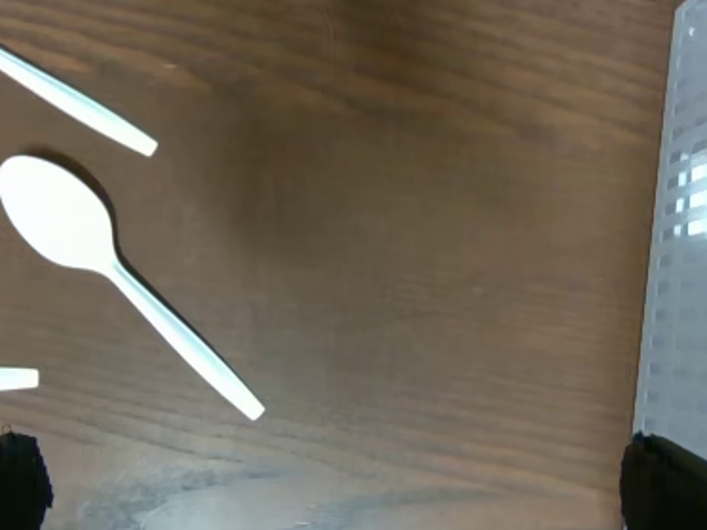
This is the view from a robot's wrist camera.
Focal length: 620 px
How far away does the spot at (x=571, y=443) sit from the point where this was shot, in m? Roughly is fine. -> 0.32 m.
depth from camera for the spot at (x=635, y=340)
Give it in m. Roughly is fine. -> 0.33 m.
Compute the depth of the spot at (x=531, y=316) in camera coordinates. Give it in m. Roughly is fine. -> 0.32 m.
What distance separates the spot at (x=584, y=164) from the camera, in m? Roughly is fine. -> 0.33 m.
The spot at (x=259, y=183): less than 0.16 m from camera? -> No.
